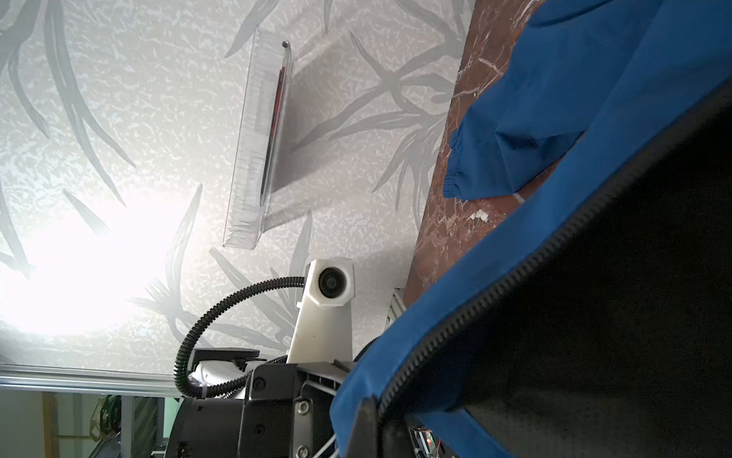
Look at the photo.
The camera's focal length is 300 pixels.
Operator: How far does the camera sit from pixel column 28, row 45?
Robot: about 54.7 cm
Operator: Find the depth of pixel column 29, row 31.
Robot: about 54.3 cm
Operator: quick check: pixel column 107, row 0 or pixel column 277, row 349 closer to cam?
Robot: pixel column 107, row 0
